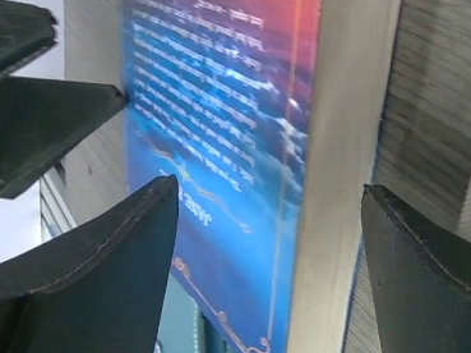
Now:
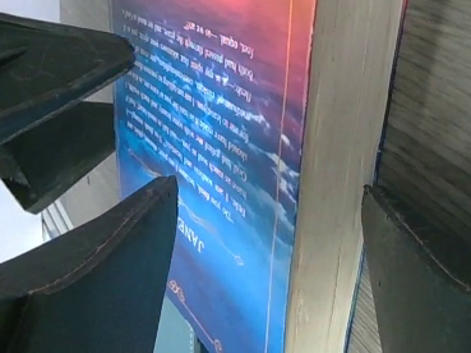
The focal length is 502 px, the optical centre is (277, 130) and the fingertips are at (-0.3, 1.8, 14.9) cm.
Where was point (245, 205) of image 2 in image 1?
[253, 172]
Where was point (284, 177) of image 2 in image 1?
[292, 139]
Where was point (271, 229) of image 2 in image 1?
[278, 193]
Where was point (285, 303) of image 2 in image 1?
[291, 265]
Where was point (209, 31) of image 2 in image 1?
[220, 7]
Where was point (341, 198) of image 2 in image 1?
[345, 164]
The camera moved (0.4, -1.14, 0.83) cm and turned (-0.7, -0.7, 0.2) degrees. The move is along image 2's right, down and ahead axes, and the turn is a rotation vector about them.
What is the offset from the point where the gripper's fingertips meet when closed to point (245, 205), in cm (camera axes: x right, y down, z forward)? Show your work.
Same point in image 1: (253, 172)
Lens distortion: small
Corrected for the turn = (253, 172) rotated by (0.7, 0.7, -0.2) degrees = (259, 166)
Disparity in y = 166 - 205 = -39 px
Pixels from centre = 166 - 130 = 36 px
Depth = (focal length × move down - pixels from centre × move ahead) / disparity = (502 × (-1.14) - 36 × 0.83) / (-39) = (-572.28 - 29.88) / (-39) = -602.16 / (-39) = 15.4 cm
Right of the camera = (x - centre x) × depth / focal length = (245 - 277) × 15.4 / 502 = -1.0 cm
Down from the camera = (y - centre y) × depth / focal length = (205 - 130) × 15.4 / 502 = 2.3 cm
From the fingertips = (right, down, depth) - fingertips = (-1.0, 2.3, 15.4) - (-0.3, 1.8, 14.9) = (-0.7, 0.5, 0.5) cm
If I closed now, would that point be between the fingertips? yes
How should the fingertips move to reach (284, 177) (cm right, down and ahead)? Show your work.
Same point in image 1: (292, 139)
Lens distortion: small
Corrected for the turn = (292, 139) rotated by (0.7, 0.7, -0.2) degrees = (298, 133)
Disparity in y = 133 - 177 = -44 px
Pixels from centre = 133 - 130 = 3 px
Depth = (focal length × move down - pixels from centre × move ahead) / disparity = (502 × (-1.14) - 3 × 0.83) / (-44) = (-572.28 - 2.49) / (-44) = -574.77 / (-44) = 13.1 cm
Right of the camera = (x - centre x) × depth / focal length = (284 - 277) × 13.1 / 502 = 0.2 cm
Down from the camera = (y - centre y) × depth / focal length = (177 - 130) × 13.1 / 502 = 1.2 cm
From the fingertips = (right, down, depth) - fingertips = (0.2, 1.2, 13.1) - (-0.3, 1.8, 14.9) = (0.5, -0.6, -1.8) cm
If I closed now, would that point be between the fingertips? no
